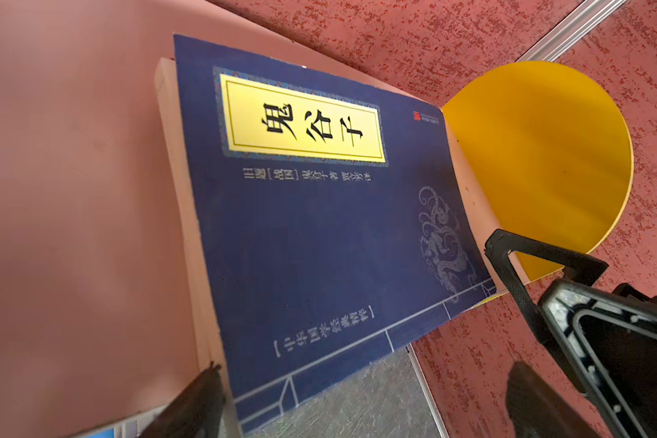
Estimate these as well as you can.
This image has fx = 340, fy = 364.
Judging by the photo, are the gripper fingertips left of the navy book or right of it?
right
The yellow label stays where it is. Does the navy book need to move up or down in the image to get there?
up
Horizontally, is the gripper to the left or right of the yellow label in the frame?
right
